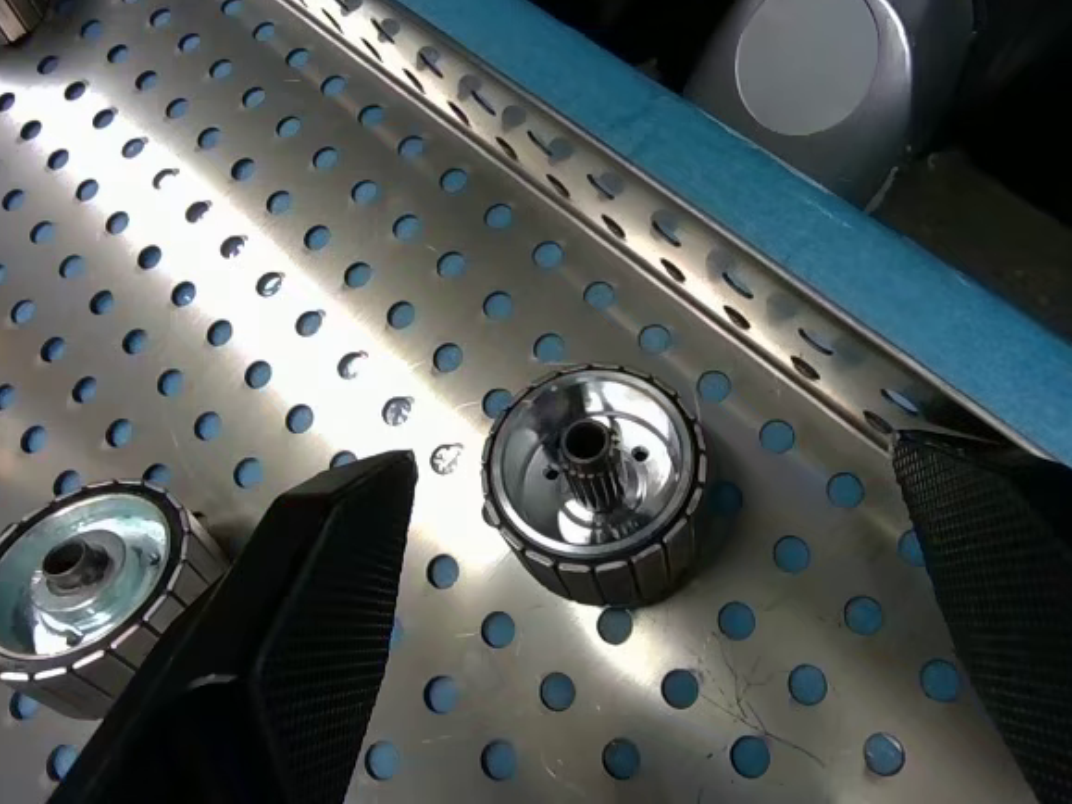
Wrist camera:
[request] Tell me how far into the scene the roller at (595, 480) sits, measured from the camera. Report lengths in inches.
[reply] 4.6
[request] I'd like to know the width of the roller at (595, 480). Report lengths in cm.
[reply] 3.7
